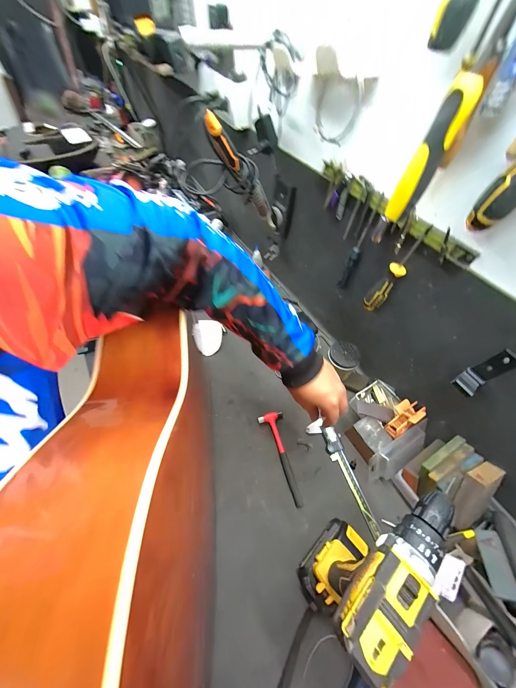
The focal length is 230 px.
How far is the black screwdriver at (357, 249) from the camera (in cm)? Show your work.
Opposite edges: (374, 210), (341, 289)
Real size parallel to the image plane ~ 16.8 cm
Size in the image = sqrt((374 - 341)**2 + (289 - 210)**2) = 86 px
Distance from the camera = focal length * real size / size in the image = 230 * 16.8 / 86 = 44.9 cm
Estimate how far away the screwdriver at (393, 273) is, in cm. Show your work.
Opposite edges: (432, 225), (366, 309)
Real size parallel to the image plane ~ 17.8 cm
Size in the image = sqrt((432 - 366)**2 + (309 - 225)**2) = 107 px
Distance from the camera = focal length * real size / size in the image = 230 * 17.8 / 107 = 38.3 cm
